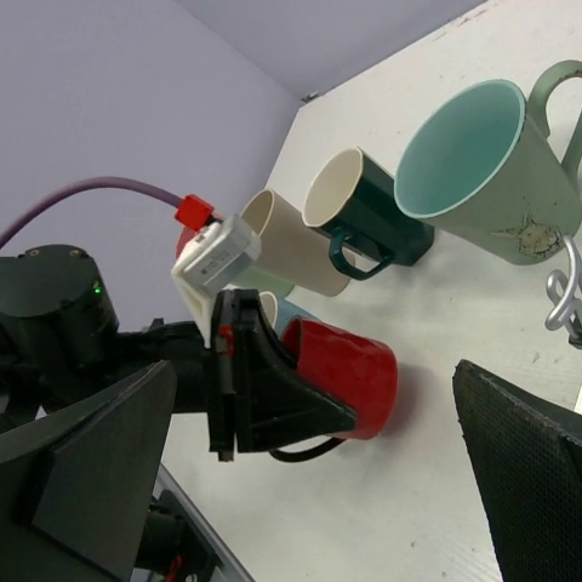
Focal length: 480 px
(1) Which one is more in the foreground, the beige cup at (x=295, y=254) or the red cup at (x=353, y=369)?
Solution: the red cup
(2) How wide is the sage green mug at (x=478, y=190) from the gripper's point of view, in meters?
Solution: Maybe 0.119 m.
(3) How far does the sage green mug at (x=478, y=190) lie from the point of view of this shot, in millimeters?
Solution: 283 mm or so.
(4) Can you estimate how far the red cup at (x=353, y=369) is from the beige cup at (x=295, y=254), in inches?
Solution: The distance is about 7.4 in.
